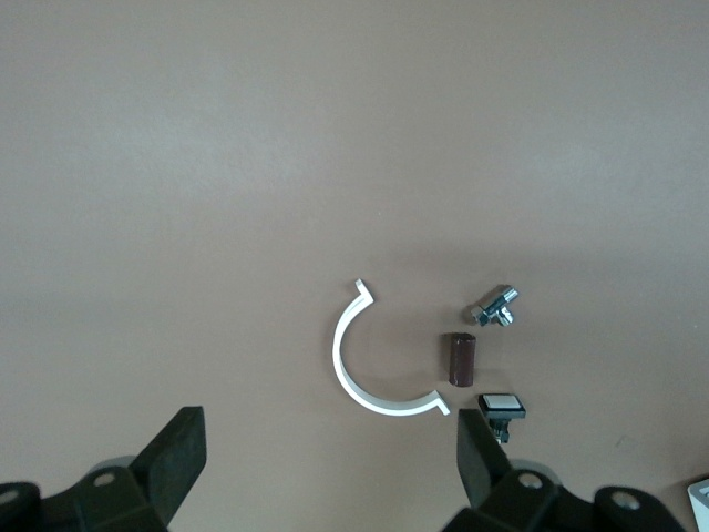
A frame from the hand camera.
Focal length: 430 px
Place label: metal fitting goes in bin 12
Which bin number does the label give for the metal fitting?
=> Bin 12
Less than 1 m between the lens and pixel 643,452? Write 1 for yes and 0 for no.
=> 1
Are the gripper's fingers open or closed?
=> The gripper's fingers are open, with a wide gap between them.
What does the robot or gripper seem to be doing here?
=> Getting ready to pick up small parts
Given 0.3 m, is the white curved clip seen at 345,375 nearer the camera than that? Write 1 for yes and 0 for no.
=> 0
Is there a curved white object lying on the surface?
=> Yes, there is.
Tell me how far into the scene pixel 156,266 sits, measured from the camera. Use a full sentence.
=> The estimated depth of pixel 156,266 from the camera is 0.518 m.
